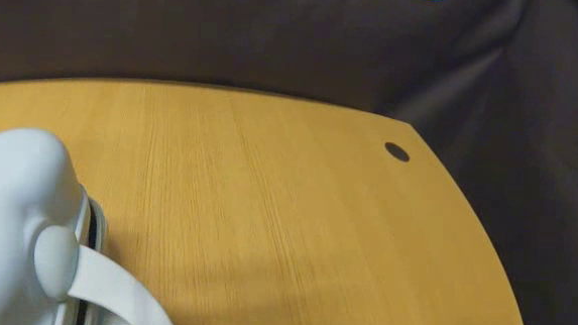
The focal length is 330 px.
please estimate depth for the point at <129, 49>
It's roughly 17.9 inches from the lens.
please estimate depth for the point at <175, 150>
It's roughly 14.7 inches from the lens.
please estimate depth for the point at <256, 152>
It's roughly 16.7 inches from the lens.
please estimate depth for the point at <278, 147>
It's roughly 17.8 inches from the lens.
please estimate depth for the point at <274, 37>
It's roughly 20.4 inches from the lens.
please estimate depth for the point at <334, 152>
It's roughly 19.5 inches from the lens.
